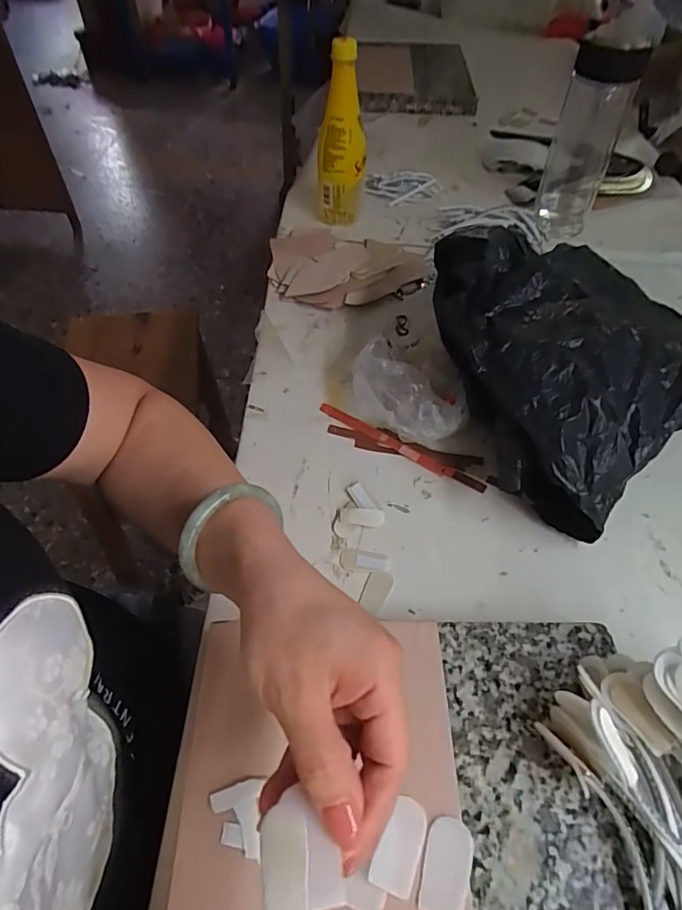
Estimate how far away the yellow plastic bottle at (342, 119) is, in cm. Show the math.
Edges: (342, 36), (341, 225)
Physical size ~ 24.3 cm
Apparent size = sqrt((342 - 341)**2 + (225 - 36)**2) = 189 px
Focal length ~ 510 px
Distance from the camera = focal length * physical size / apparent size = 510 * 24.3 / 189 = 65.6 cm
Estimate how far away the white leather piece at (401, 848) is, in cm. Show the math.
Edges: (414, 800), (386, 893)
Physical size ~ 5.3 cm
Apparent size = sqrt((414 - 386)**2 + (893 - 800)**2) = 97 px
Distance from the camera = focal length * physical size / apparent size = 510 * 5.3 / 97 = 27.9 cm
